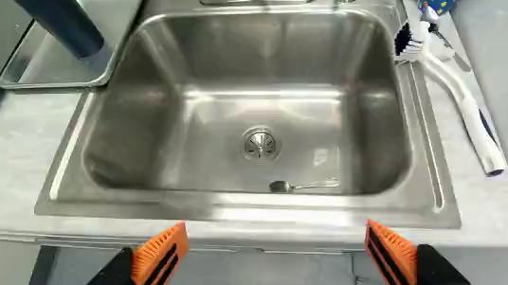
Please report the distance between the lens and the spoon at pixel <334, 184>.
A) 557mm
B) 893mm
A)
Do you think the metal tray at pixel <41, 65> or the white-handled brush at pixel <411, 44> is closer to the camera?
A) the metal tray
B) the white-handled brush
B)
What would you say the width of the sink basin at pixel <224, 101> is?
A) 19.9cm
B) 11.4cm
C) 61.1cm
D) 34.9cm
C)
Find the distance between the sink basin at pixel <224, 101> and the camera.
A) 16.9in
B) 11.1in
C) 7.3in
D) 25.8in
D)
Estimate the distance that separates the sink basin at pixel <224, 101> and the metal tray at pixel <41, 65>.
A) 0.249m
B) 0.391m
B)
